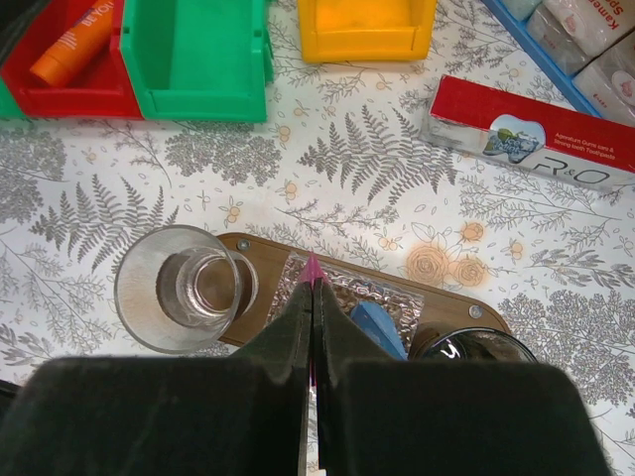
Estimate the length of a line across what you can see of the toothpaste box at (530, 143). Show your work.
True size ~ 5.8 cm
Opposite edges: (524, 168), (542, 103)
Size in the image = sqrt((542 - 524)**2 + (168 - 103)**2) = 67 px
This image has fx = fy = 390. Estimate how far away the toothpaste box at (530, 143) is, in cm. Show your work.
Distance = focal length * true size / size in the image = 390 * 5.8 / 67 = 33.8 cm
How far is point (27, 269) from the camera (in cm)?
39.5
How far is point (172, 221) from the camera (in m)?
0.393
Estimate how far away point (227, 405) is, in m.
0.032
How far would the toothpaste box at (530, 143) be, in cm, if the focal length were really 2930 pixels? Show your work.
Distance = focal length * true size / size in the image = 2930 * 5.8 / 67 = 253.6 cm
